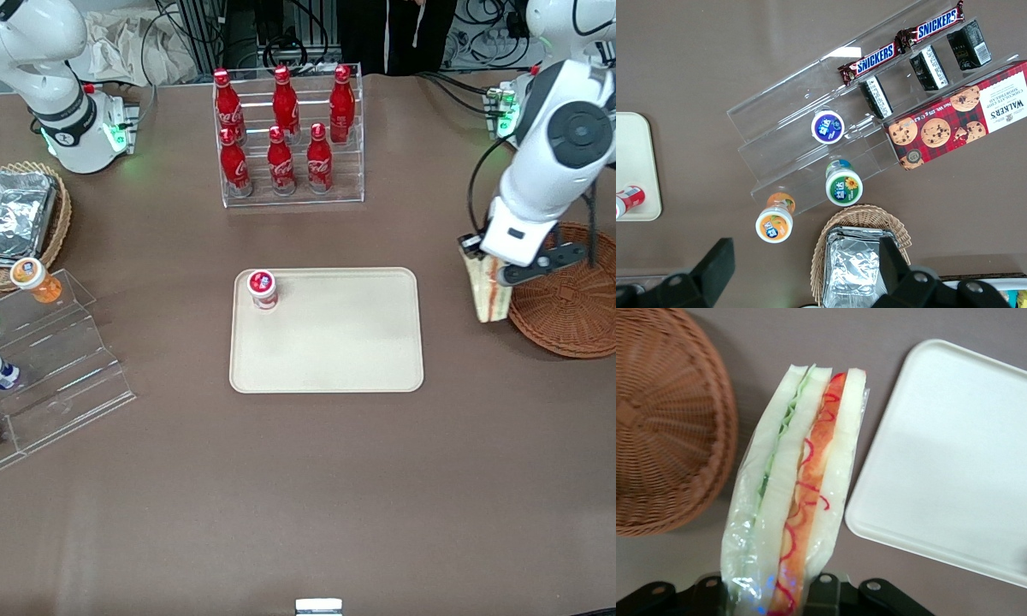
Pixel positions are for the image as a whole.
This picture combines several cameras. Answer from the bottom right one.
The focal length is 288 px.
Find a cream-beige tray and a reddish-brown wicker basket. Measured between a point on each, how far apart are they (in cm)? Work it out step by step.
Cream-beige tray: at (961, 459), depth ≈ 37.2 cm
Reddish-brown wicker basket: at (638, 421), depth ≈ 35.3 cm
Gap in the image plane ≈ 41.2 cm
Depth gap = 37.2 - 35.3 = 1.9 cm
Distance = sqrt(gap in the image plane^2 + depth gap^2) = sqrt(41.2^2 + 1.9^2) = 41.2 cm
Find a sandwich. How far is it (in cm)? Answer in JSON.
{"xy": [798, 496], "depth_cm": 11.5}
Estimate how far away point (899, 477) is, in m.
0.380
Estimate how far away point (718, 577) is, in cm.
10.7
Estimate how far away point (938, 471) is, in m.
0.377
